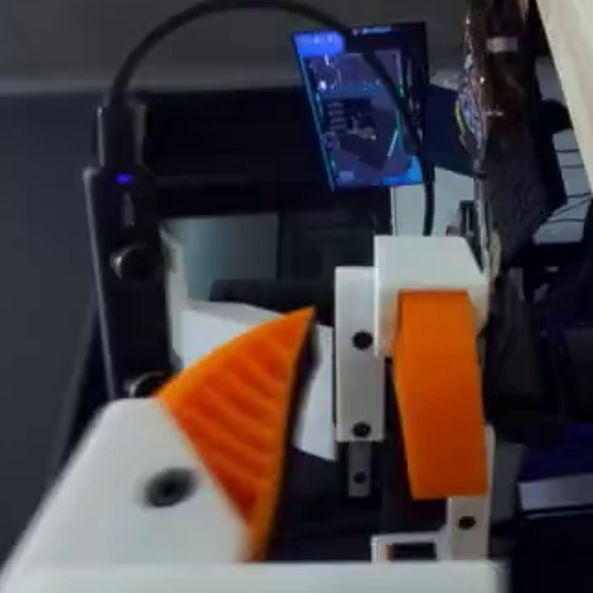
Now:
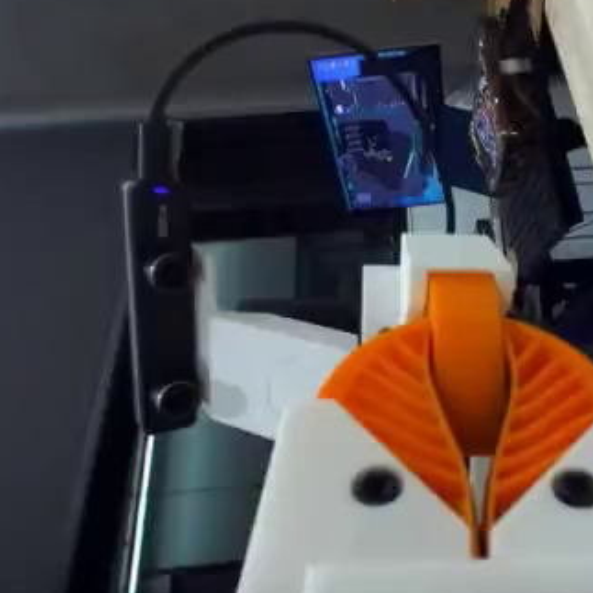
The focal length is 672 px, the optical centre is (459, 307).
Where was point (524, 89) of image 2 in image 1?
[510, 69]
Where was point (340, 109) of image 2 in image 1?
[324, 85]
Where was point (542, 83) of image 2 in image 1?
[529, 64]
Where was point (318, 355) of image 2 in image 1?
hidden
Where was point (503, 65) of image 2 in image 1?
[490, 44]
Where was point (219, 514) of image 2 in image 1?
hidden
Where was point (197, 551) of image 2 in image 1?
hidden
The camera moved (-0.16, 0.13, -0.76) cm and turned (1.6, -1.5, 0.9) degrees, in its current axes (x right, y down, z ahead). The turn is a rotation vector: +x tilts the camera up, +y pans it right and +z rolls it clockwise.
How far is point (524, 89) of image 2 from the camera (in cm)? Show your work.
Same point in image 1: (510, 69)
Lens distortion: small
Without the rotation = (510, 69) rotated by (-1.6, 1.5, -0.9) degrees = (524, 89)
Parallax in x = 524 − 524 = 0 px, too small to triangulate
Depth ≈ 81.2 cm
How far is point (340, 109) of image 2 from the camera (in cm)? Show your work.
Same point in image 1: (324, 85)
Lens distortion: small
Without the rotation = (324, 85) rotated by (-1.6, 1.5, -0.9) degrees = (340, 109)
Parallax in x = 340 − 340 = 0 px, too small to triangulate
Depth ≈ 182.0 cm
